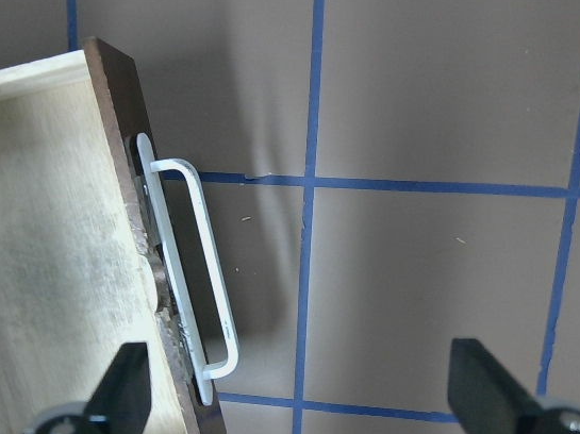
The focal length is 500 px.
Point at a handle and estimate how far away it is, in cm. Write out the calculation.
Pixel: (215, 370)
Opposite edges: (166, 160), (221, 376)
Span in pixels = √((221 − 166)² + (376 − 160)²) = 223 px
Actual span ≈ 16.2 cm
Distance from the camera = focal length × actual span ÷ span in pixels = 500 × 16.2 ÷ 223 = 36.3 cm
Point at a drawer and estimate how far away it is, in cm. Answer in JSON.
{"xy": [39, 273], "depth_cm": 39.8}
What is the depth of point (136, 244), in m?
0.323
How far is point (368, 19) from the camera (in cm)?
44.3
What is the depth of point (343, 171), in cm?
47.2
